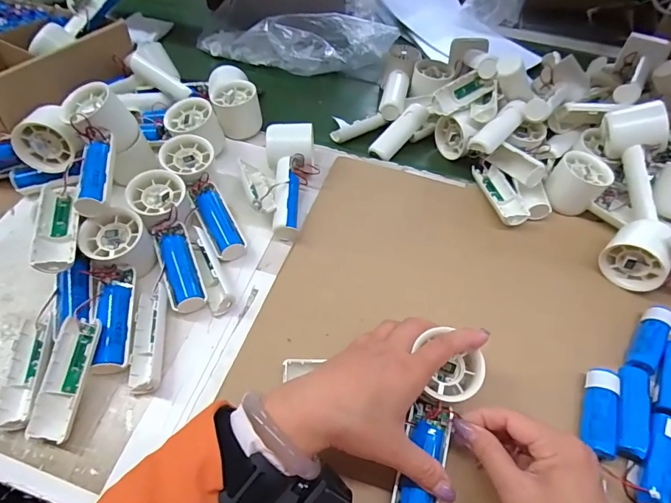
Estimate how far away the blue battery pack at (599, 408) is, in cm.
34.8
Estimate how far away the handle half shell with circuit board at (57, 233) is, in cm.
38.4
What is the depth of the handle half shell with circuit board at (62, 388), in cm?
34.3
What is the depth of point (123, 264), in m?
0.366
